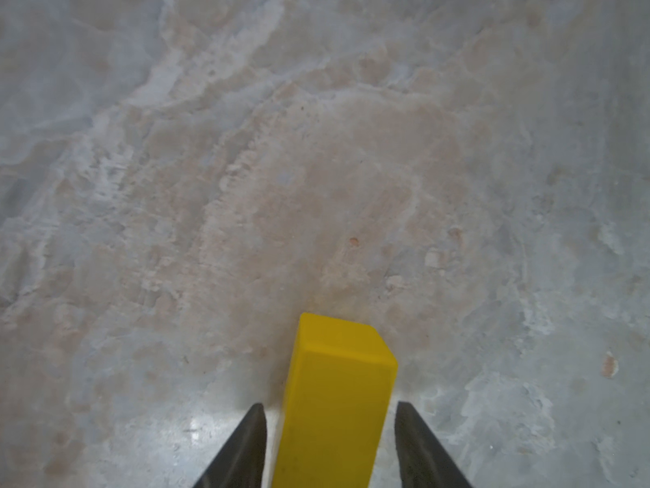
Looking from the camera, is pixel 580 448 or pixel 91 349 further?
pixel 580 448

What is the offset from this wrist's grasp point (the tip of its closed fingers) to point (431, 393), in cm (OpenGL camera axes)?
(4.0, -0.3, -1.6)

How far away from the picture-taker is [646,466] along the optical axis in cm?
12.0

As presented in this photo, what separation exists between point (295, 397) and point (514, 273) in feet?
0.32

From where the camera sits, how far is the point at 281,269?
100mm

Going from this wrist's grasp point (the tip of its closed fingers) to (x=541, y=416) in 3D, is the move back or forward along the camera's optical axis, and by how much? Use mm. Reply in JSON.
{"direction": "forward", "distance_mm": 21}

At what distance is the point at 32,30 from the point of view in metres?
0.09

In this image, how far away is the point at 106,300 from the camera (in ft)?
0.31

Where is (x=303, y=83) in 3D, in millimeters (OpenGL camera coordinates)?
(-7, 52, -98)

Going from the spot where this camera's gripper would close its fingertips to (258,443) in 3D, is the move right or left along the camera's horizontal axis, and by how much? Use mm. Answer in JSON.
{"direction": "left", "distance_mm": 23}

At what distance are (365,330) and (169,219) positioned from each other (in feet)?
0.25

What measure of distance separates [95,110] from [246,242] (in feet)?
0.21

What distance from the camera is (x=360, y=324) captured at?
100mm

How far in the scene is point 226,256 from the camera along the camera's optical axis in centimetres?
9.8

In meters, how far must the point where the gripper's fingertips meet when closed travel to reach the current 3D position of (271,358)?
0.03

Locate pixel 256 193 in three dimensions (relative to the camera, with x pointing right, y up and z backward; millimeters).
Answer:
(-24, 16, -97)

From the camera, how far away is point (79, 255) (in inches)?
3.69

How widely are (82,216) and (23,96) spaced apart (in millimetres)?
40

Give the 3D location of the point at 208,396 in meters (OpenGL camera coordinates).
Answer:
(-0.043, -0.053, -0.101)

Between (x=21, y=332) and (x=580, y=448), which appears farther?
(x=580, y=448)

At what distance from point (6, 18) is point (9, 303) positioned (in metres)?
0.08

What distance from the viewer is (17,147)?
92mm

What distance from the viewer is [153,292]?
0.317 ft

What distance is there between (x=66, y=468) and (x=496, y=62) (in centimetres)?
21.0

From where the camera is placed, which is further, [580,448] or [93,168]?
[580,448]
